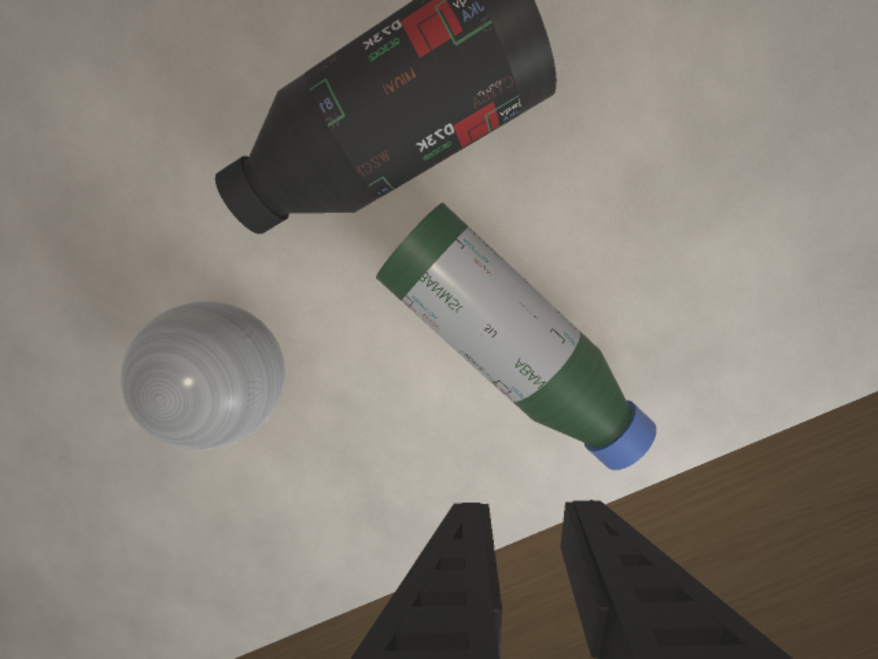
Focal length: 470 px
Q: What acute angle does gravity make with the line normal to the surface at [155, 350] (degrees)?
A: 36
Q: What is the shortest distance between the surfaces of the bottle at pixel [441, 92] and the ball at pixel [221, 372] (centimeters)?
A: 4
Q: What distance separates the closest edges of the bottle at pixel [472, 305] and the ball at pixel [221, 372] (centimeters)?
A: 6
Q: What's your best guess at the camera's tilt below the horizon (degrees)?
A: 77
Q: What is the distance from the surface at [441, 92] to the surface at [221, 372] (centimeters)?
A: 13
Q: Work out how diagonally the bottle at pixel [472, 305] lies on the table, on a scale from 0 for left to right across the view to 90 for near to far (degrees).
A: 42
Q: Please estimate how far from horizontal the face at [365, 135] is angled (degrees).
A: 22
